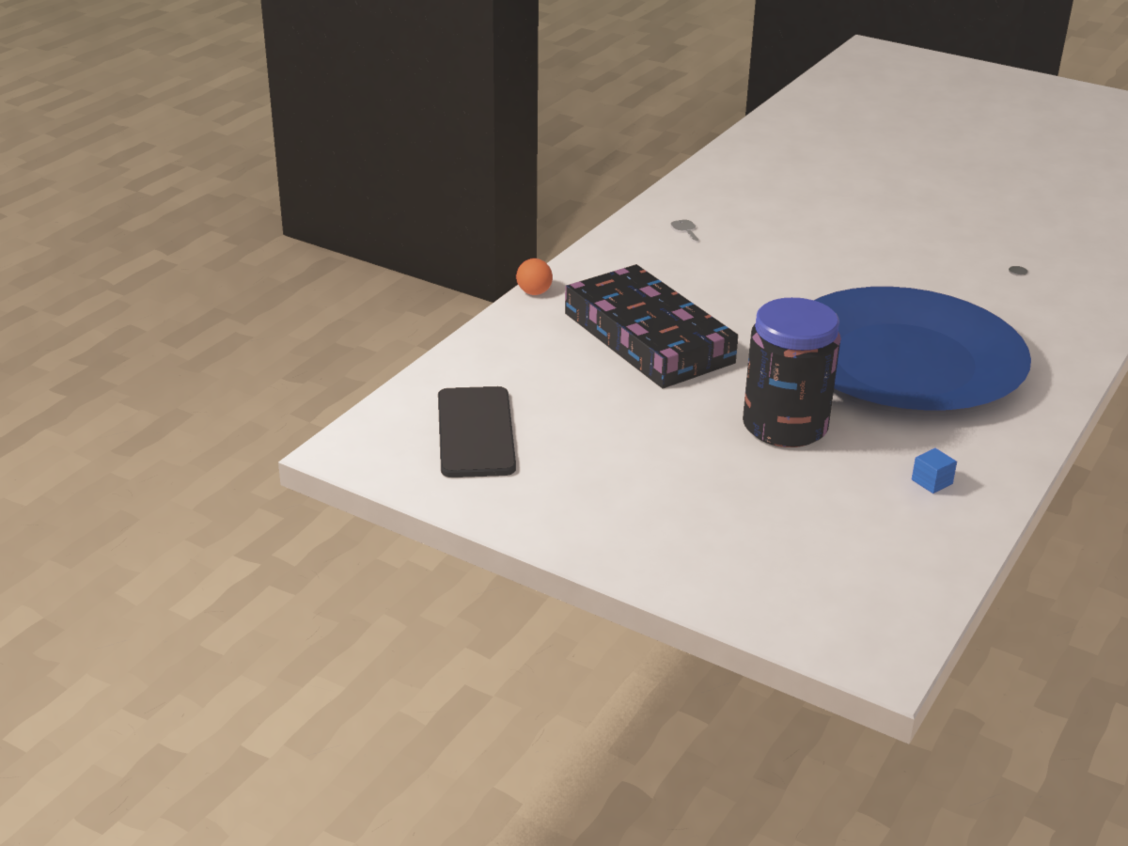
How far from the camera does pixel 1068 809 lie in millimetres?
1883

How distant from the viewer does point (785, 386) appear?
1.406m

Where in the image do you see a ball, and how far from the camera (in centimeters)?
(534, 276), 166.1 centimeters

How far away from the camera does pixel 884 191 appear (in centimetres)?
192.6

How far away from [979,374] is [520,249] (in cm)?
149.1

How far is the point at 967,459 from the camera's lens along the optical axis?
143.8cm

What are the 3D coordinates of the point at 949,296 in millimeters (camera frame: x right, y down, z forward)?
(419, -137, 1658)

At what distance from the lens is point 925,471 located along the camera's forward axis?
1.388 meters

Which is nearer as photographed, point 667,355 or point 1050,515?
point 667,355

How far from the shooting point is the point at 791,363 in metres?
1.391

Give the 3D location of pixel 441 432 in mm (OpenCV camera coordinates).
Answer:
(-116, 9, 1445)

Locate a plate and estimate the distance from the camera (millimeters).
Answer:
(924, 349), 1597 millimeters

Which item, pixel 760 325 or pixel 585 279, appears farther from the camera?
pixel 585 279

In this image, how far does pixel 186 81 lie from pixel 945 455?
2.897 meters

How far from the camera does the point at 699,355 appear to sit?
1537mm

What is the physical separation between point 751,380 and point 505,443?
23.8cm

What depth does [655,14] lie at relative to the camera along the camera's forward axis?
14.131ft

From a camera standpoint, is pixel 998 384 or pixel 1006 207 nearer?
pixel 998 384

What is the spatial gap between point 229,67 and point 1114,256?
8.859 ft
